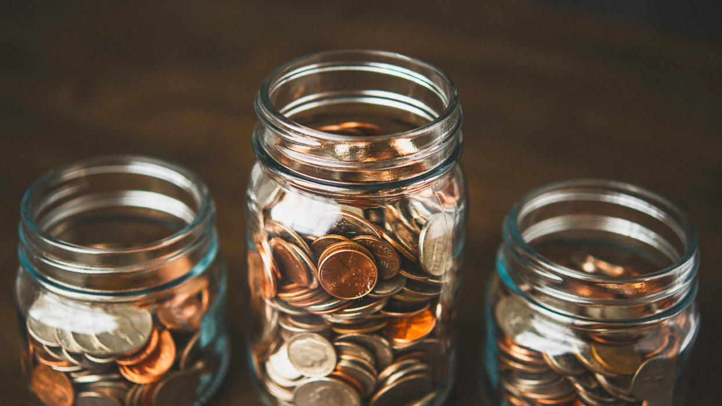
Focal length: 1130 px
what depth is the silver coin near column 437, row 244 at
[inches]
14.9in.
What's the distance to the shiny gold-toned coin near column 347, row 273 from the camera position? [inches]
14.3in.
What's the depth to the spot at column 295, row 163? [inches]
14.5in.
Range to the glass jar rim near column 363, row 59? [inches]
16.2in.
I need to know: is the spot at column 53, row 304 over 20in from the camera?
No.
In this picture, how far from the camera is the spot at column 99, row 278? [inches]
15.4in.
How far back from the lens is the spot at column 408, row 154? [inches]
14.3in.
